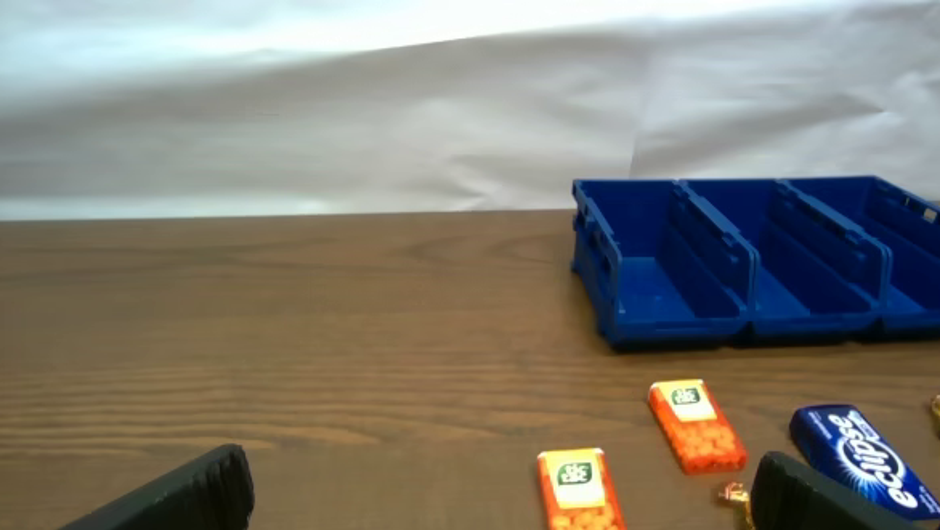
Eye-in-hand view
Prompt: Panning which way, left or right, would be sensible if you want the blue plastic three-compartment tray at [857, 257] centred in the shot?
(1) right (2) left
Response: (1)

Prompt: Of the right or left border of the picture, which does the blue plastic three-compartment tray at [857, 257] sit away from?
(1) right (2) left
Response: (2)

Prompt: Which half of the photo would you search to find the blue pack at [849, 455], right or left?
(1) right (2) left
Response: (1)

